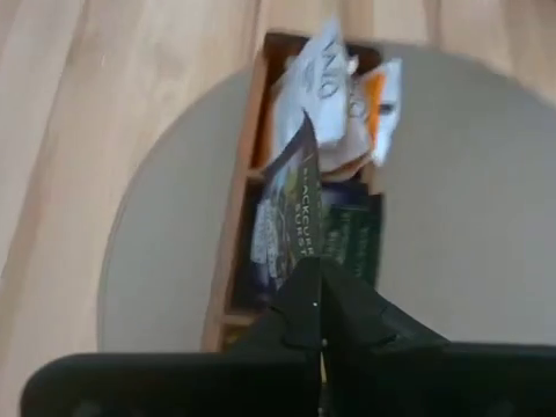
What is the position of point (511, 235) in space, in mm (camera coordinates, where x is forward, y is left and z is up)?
(257, -162, -19)

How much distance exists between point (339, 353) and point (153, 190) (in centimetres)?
20.6

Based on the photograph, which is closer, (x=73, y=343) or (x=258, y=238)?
(x=258, y=238)

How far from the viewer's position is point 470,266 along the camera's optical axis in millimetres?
249

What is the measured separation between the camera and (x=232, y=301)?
0.190 m

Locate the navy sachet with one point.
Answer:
(294, 214)

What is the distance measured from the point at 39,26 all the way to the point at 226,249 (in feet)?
0.799

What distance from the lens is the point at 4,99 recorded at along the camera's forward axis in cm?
26.9

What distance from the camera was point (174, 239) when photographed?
245 millimetres

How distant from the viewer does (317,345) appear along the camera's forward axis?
0.201 ft

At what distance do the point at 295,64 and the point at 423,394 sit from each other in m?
0.198

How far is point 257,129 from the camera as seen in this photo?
8.73 inches

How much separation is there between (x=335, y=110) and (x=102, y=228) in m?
0.166

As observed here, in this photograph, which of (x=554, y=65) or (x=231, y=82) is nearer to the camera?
(x=231, y=82)

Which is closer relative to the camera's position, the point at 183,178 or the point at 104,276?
the point at 104,276

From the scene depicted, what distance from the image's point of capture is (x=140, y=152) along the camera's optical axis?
26.2cm

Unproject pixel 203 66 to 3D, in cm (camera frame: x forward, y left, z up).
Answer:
(28.5, 5.7, 10.7)

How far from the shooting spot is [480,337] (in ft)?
0.773
